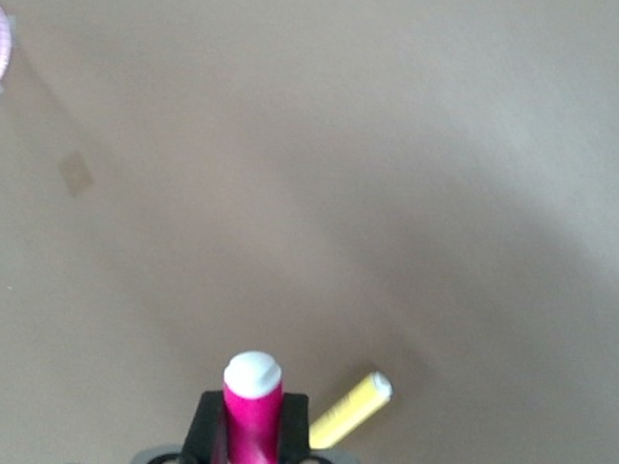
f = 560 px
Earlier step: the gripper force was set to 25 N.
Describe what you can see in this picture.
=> A black gripper holds a bright pink cylinder with a white end above a plain grey-beige surface, with a yellow cylinder with a white end beside it and part of a pale purple object at the upper left edge.
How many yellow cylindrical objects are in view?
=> There is one yellow cylindrical object.
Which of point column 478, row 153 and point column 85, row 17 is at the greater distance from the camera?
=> Point column 85, row 17.
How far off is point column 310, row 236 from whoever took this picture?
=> ~35.2 centimetres.
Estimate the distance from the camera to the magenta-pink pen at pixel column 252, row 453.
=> ~14.4 centimetres.
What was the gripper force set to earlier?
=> 25 N
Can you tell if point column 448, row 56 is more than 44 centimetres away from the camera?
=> Nope.
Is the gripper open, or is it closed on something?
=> The gripper is closed on a bright pink object with a white end.
